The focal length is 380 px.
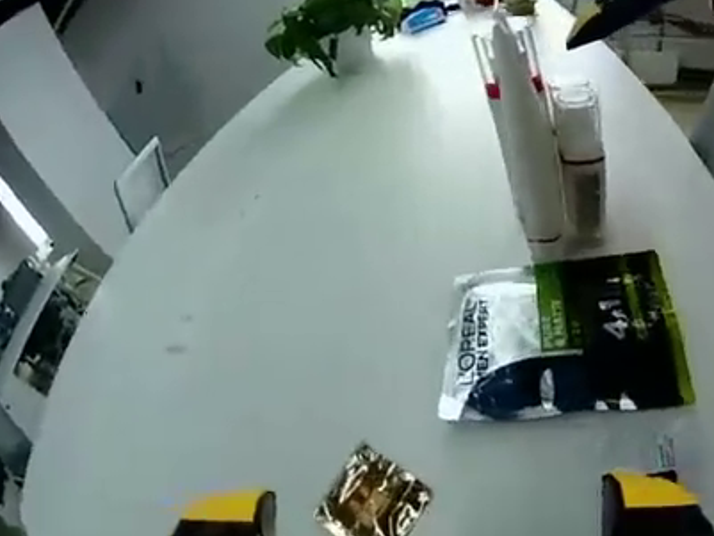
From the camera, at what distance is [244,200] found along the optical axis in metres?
0.605

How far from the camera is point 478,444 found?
193mm

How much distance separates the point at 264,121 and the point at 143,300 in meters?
0.586

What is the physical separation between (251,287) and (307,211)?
120 mm

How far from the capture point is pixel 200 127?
9.233 ft

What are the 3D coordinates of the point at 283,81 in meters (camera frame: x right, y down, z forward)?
(-0.318, -0.736, 1.347)

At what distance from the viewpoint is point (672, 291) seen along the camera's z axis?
188 mm

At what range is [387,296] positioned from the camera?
306 millimetres

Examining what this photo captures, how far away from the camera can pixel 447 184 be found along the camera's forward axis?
0.374m

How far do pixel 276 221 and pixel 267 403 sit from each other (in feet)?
0.863

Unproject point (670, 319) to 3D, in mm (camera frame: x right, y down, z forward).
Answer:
(196, 28, 176)

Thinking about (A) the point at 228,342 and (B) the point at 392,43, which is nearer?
(A) the point at 228,342

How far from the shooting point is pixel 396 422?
0.749ft

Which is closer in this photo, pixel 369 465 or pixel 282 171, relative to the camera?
pixel 369 465

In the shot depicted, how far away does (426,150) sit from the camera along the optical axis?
1.452 ft

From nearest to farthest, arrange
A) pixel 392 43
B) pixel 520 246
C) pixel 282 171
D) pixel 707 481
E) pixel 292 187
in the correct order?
pixel 707 481 < pixel 520 246 < pixel 292 187 < pixel 282 171 < pixel 392 43

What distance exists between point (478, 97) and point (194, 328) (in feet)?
1.629

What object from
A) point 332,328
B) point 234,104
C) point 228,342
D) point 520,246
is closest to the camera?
point 520,246

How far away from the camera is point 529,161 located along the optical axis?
187 mm

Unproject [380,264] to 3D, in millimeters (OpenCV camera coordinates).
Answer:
(21, -3, 338)

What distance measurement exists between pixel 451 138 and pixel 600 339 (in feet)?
1.064

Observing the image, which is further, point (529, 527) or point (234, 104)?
point (234, 104)

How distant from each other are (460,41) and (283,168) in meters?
0.552
